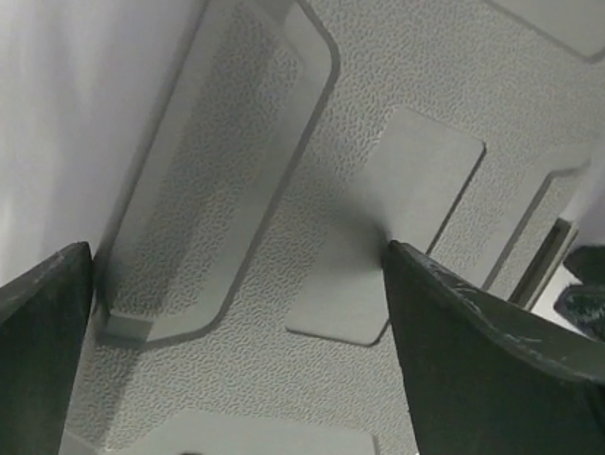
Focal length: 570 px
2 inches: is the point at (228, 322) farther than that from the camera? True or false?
True
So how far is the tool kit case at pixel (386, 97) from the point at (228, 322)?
70 millimetres
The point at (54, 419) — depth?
115 millimetres
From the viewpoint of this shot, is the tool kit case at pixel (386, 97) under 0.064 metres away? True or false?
False
